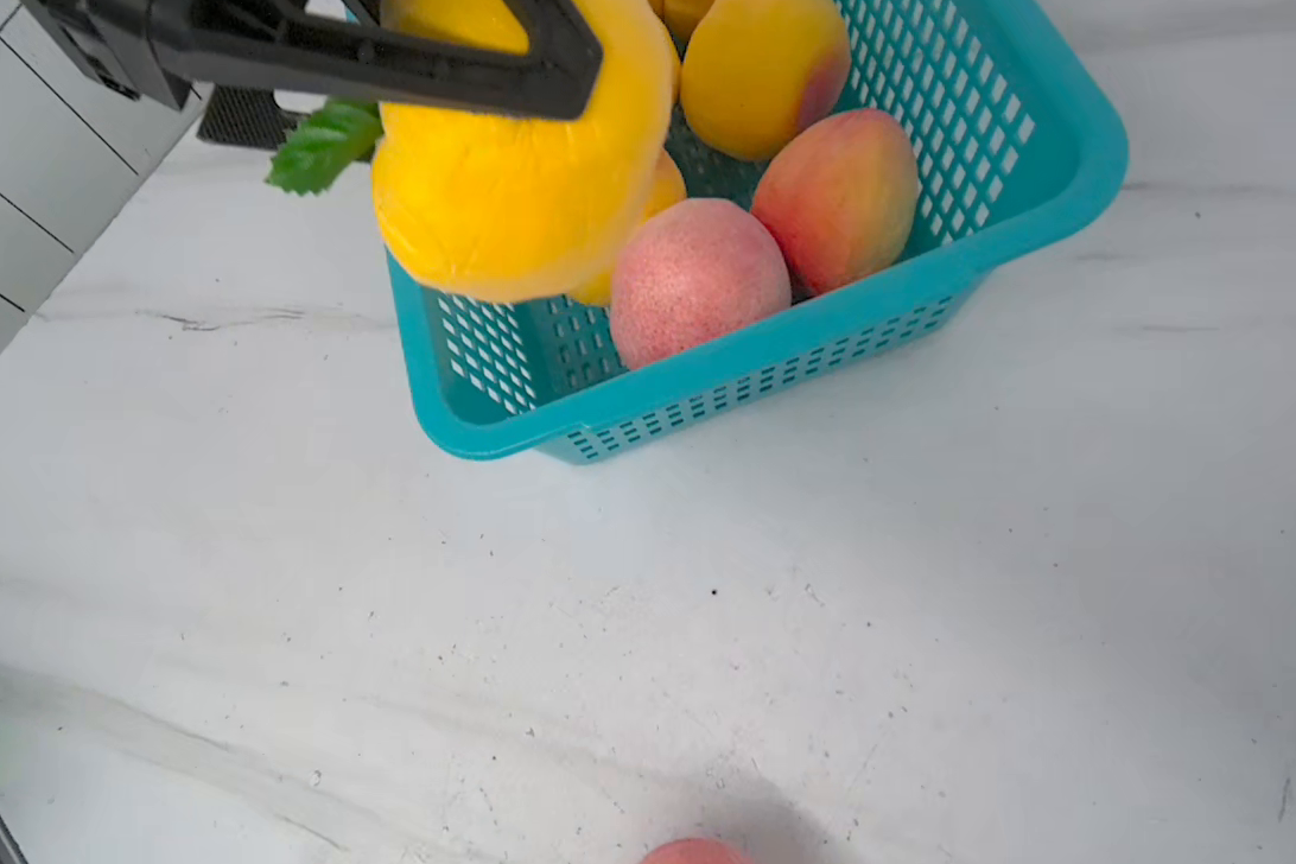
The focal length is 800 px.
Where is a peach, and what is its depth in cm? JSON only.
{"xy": [702, 277], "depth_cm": 32.3}
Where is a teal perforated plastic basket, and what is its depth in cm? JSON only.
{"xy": [971, 69], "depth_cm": 31.8}
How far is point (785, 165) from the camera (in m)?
0.344
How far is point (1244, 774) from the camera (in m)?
0.278
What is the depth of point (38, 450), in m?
0.531
